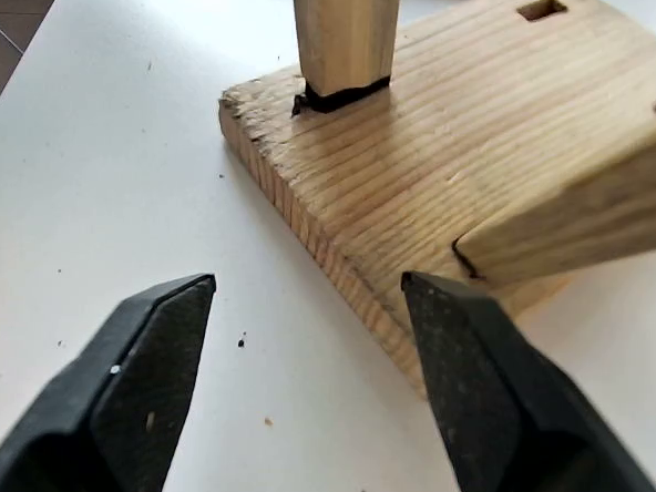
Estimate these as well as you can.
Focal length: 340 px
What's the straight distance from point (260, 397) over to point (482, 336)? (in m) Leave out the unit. 0.077
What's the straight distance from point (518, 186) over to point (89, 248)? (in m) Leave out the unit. 0.164
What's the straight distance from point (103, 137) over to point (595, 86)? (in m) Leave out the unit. 0.226
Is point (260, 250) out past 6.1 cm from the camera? Yep.
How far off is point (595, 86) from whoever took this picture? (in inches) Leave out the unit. 6.3
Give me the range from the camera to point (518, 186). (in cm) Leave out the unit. 13.0
